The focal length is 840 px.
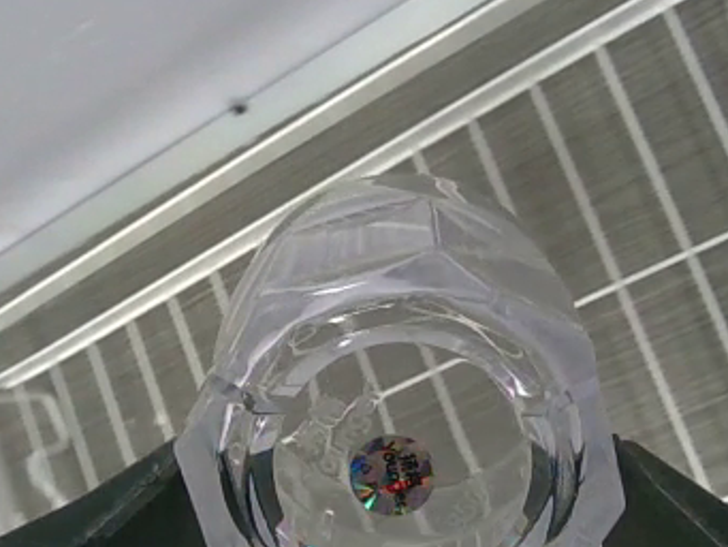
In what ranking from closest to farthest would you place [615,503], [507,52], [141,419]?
[615,503]
[507,52]
[141,419]

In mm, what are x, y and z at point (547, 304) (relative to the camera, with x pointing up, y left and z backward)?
(-5, -28, -124)

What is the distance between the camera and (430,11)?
0.41 metres

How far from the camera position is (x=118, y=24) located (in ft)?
1.16

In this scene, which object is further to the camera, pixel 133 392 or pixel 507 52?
pixel 133 392

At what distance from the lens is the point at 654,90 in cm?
34.1

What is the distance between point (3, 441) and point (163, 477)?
0.41m

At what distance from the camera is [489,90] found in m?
0.37

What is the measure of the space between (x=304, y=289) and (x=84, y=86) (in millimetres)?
296

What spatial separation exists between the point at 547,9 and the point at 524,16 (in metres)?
0.01

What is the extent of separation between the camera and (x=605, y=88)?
1.144 feet

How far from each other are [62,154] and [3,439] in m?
0.17

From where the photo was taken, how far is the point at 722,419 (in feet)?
1.05

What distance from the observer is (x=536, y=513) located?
12.4cm

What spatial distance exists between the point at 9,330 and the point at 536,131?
0.32 m

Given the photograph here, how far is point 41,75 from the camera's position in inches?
14.48

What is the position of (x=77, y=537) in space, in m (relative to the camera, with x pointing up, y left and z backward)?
(-0.031, 0.033, -0.097)

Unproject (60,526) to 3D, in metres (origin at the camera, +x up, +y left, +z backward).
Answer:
(-0.031, 0.037, -0.101)

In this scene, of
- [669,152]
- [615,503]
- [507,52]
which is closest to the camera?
[615,503]

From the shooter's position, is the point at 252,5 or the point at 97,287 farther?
the point at 97,287

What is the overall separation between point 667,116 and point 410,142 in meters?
0.11

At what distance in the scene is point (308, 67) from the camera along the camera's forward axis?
1.422 feet

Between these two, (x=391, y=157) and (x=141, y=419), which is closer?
(x=391, y=157)
